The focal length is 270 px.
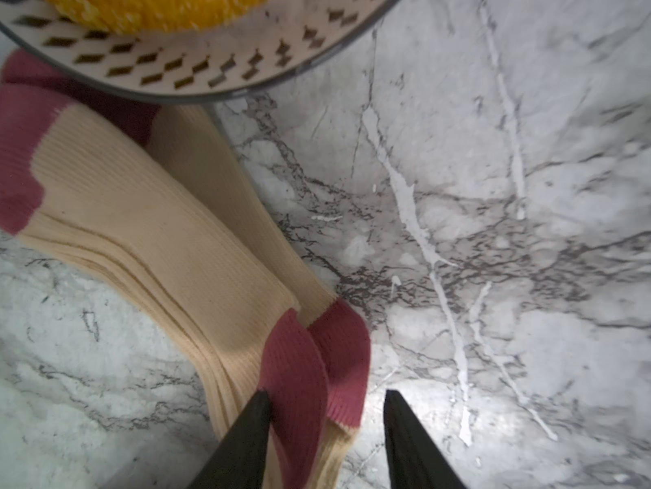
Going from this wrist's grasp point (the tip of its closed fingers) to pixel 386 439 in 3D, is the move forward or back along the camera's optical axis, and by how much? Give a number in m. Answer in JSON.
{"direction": "back", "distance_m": 0.027}

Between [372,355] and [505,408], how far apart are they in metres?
0.067

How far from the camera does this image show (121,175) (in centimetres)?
10.7

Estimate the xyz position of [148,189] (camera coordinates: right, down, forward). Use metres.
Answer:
(-0.072, -0.021, 0.110)

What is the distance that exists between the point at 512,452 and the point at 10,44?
30.1 centimetres

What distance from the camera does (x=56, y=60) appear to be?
8.9 cm

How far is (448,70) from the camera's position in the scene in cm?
11.7

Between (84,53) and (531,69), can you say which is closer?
(84,53)

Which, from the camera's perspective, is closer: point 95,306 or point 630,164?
point 630,164

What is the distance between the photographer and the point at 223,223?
4.94 inches

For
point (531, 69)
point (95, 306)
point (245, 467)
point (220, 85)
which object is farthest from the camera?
point (95, 306)

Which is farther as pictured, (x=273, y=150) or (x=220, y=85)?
(x=273, y=150)

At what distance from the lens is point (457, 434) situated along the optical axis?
0.133m

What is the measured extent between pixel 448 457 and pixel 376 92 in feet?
0.542

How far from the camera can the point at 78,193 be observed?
10.8 centimetres

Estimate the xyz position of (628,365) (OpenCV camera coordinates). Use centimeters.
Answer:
(13.7, 5.1, 12.4)

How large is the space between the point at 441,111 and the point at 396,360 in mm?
107

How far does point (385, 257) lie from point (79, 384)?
0.175 metres

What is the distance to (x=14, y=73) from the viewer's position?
0.103m

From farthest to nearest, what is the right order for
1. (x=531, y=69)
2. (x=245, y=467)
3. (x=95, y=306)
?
1. (x=95, y=306)
2. (x=531, y=69)
3. (x=245, y=467)

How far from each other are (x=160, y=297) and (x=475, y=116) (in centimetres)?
15.7

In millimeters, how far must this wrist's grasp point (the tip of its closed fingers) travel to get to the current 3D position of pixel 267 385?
22

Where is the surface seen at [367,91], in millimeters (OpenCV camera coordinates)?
(18, -62, 120)

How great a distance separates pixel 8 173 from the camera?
102 millimetres

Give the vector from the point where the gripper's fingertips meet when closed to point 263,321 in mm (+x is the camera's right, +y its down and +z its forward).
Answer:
(-26, -20, 24)

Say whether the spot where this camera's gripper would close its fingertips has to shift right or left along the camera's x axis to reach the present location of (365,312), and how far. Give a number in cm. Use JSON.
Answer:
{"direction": "right", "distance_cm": 2.0}

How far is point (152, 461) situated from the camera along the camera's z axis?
14.7cm
